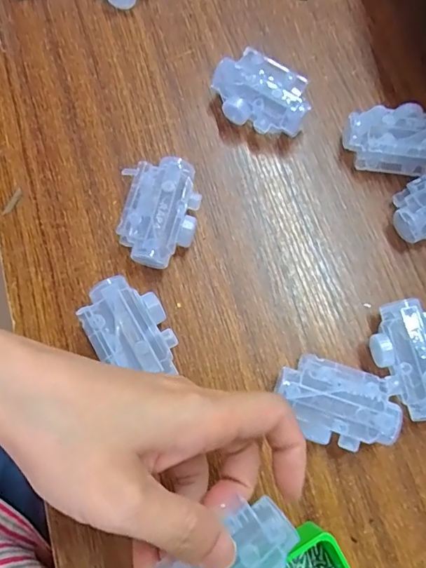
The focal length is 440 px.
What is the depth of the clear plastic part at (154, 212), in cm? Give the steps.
Endpoints: (163, 157), (163, 269)
Physical span ≈ 7.3 cm
Span in the image = 269 - 157 = 112 px
Distance = focal length * physical span / span in the image = 440 * 7.3 / 112 = 28.7 cm
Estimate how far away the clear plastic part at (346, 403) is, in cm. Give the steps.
Endpoints: (275, 386), (401, 427)
Physical span ≈ 7.8 cm
Span in the image = sqrt((401 - 275)^2 + (427 - 386)^2) = 133 px
Distance = focal length * physical span / span in the image = 440 * 7.8 / 133 = 25.8 cm
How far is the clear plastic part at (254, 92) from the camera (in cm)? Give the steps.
Endpoints: (215, 68), (306, 113)
Physical span ≈ 7.2 cm
Span in the image = sqrt((306 - 215)^2 + (113 - 68)^2) = 102 px
Distance = focal length * physical span / span in the image = 440 * 7.2 / 102 = 31.1 cm
